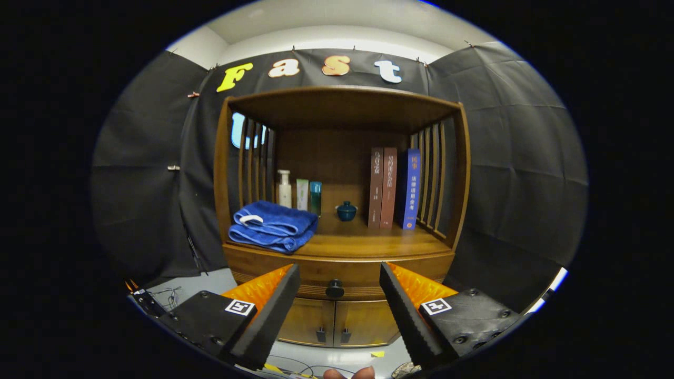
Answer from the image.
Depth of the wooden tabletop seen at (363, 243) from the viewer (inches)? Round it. 15 in
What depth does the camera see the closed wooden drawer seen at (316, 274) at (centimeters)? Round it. 32 cm
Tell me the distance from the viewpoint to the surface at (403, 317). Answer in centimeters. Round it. 7 cm
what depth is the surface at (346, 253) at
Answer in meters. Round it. 0.34 m
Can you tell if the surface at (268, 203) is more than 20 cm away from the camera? yes
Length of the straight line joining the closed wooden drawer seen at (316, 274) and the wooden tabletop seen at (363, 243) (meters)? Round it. 0.14 m
